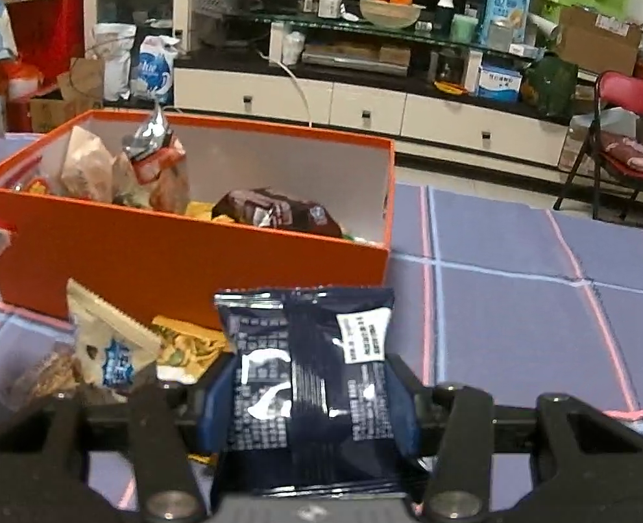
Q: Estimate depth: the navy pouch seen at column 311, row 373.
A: 12.8 cm
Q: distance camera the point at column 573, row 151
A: 145.0 cm
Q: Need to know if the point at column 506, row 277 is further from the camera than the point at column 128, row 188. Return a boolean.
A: true
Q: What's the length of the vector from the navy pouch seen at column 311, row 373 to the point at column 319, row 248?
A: 12.8 cm
